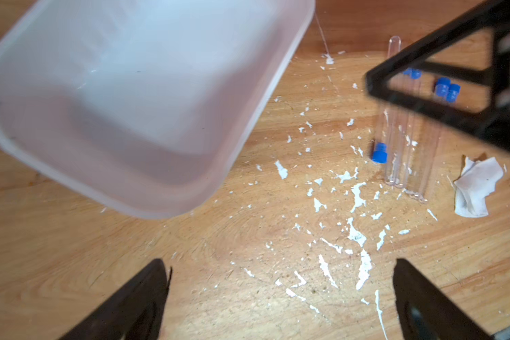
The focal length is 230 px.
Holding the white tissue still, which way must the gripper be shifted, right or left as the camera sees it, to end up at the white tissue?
right
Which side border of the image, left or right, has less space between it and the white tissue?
right
